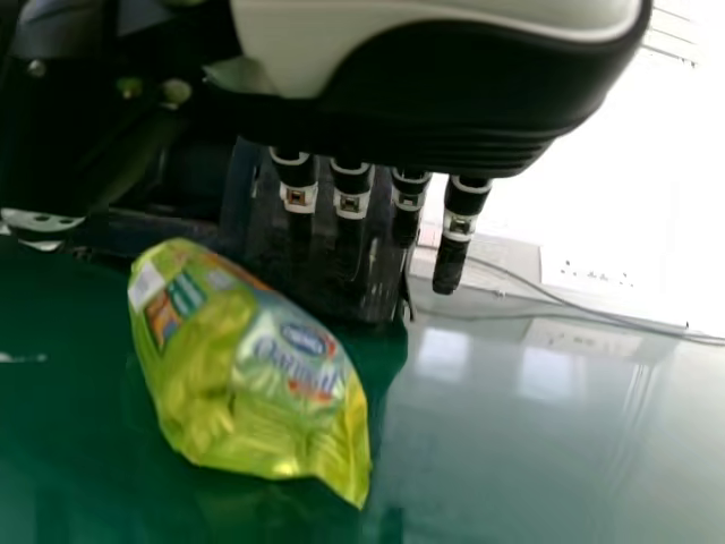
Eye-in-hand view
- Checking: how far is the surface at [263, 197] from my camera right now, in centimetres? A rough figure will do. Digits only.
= 26
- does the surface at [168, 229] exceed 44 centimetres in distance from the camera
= No.
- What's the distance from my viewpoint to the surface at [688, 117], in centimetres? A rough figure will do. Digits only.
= 68
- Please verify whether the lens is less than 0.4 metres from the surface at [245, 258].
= Yes.
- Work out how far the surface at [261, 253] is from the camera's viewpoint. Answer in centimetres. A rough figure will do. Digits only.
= 26
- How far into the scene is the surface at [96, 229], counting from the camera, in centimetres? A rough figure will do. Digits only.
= 30
